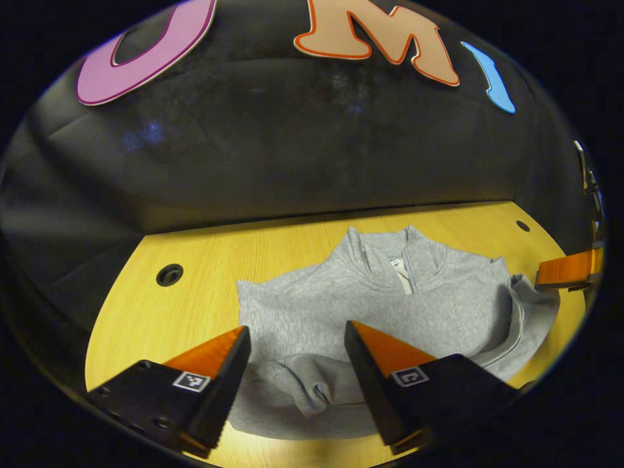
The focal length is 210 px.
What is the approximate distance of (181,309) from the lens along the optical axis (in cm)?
20.9

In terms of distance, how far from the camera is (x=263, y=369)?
152 mm

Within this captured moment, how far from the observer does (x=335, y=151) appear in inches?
11.62

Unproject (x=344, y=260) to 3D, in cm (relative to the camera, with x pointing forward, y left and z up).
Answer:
(27.6, -4.5, -4.0)

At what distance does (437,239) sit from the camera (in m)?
0.322

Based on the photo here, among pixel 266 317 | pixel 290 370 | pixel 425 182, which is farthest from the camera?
pixel 425 182

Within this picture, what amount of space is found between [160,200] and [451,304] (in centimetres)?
49.3

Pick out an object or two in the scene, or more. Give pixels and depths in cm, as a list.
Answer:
- yellow wooden table (184, 312): 20.6 cm
- grey zip-neck sweatshirt (385, 305): 22.4 cm

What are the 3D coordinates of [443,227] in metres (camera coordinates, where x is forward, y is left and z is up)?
(0.344, -0.255, 0.015)

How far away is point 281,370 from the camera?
0.152 metres

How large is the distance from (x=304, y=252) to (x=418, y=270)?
0.170 metres

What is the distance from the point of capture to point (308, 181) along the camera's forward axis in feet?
1.064

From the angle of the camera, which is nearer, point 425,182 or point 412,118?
point 412,118

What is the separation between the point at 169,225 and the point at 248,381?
347 mm

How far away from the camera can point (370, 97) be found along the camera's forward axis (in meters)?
0.239

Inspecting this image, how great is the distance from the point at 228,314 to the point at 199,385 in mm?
169

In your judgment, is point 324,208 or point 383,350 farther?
point 324,208

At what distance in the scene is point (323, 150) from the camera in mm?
292
